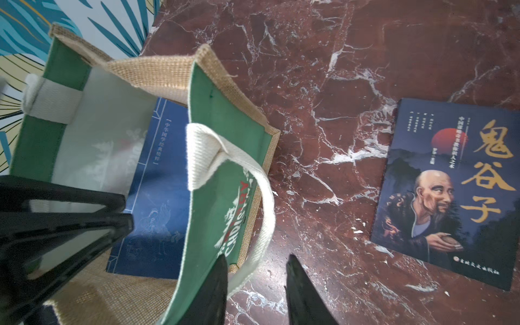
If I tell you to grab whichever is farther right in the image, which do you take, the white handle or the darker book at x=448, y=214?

the darker book

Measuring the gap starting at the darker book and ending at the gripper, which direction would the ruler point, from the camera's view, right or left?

left

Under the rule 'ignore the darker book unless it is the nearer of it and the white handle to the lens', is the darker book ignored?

yes

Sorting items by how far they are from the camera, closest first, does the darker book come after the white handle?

yes

